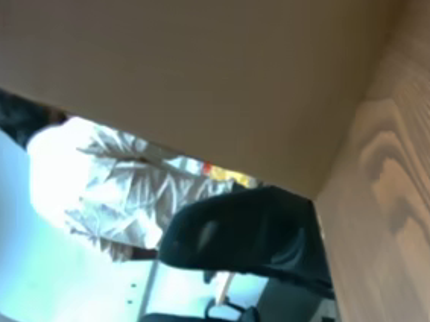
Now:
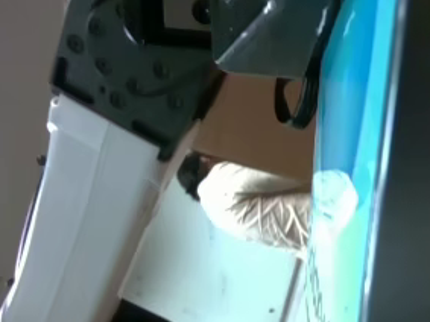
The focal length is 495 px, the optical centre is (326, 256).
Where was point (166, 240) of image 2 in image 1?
[8, 208]
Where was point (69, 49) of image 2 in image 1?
moved
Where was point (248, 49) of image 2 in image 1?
moved
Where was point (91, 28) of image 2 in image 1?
moved
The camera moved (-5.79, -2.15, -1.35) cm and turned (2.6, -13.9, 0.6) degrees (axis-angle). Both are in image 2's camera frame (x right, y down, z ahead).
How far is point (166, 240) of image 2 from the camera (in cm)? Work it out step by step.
In image 1: (8, 208)
Lens distortion: small
With the camera's turn undone = (8, 208) rotated by (-2.6, 13.9, -0.6) degrees = (158, 237)
Shift in x = 158 - 166 = -8 px, too small to triangulate
Estimated depth ≈ 311.3 cm
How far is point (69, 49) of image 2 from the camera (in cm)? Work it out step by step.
In image 1: it moved, so can't triangulate
Estimated depth ≈ 19.8 cm
